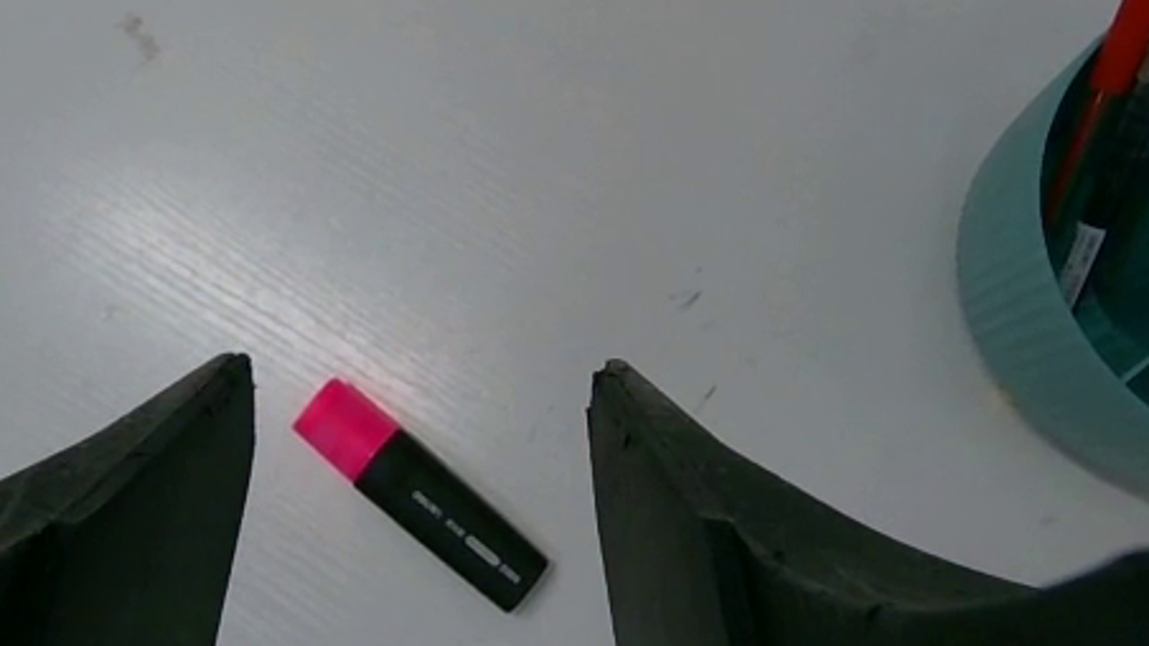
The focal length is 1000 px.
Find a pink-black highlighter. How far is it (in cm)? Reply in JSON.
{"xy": [415, 527], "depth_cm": 36.0}
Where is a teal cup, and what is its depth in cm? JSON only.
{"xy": [1046, 339], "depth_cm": 28.4}
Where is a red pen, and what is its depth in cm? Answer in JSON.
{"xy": [1135, 31], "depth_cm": 27.1}
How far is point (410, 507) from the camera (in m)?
0.360
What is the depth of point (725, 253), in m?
0.378
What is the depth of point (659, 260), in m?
0.381
